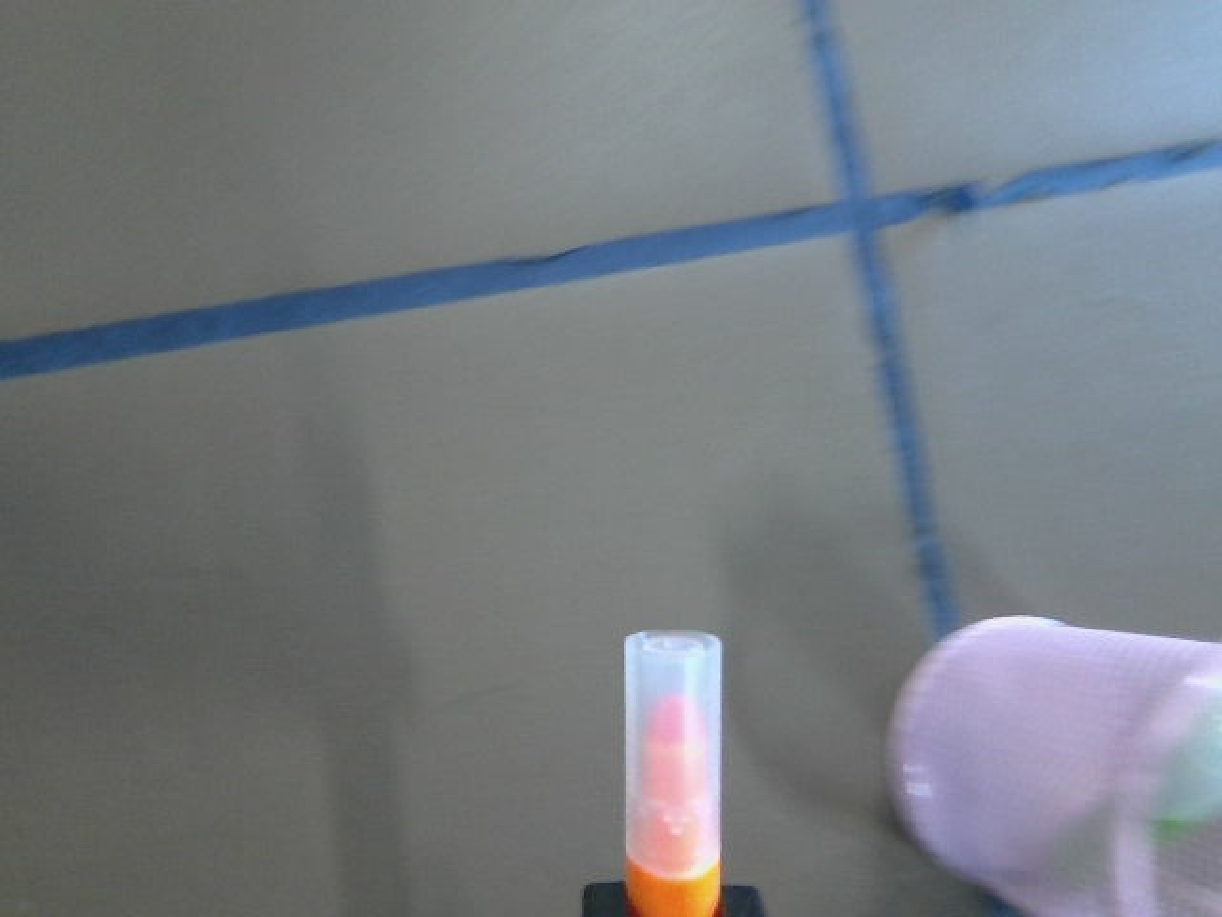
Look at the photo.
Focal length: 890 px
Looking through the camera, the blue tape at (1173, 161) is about thirty-one centimetres away.
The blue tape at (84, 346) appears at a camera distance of twenty-four centimetres.
